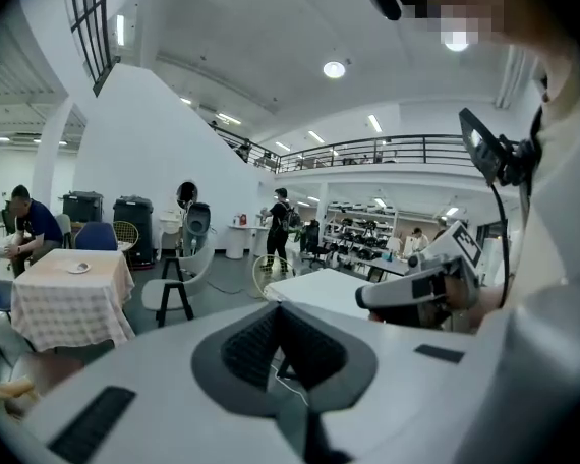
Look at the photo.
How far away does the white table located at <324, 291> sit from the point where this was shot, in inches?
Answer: 34.5
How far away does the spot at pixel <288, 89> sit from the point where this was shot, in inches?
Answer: 168.9
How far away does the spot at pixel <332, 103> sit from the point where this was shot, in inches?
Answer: 166.5
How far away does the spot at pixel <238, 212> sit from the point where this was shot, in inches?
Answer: 140.7
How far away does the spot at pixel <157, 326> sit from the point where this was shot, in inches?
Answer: 38.4
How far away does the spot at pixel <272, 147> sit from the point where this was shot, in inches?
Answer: 276.6
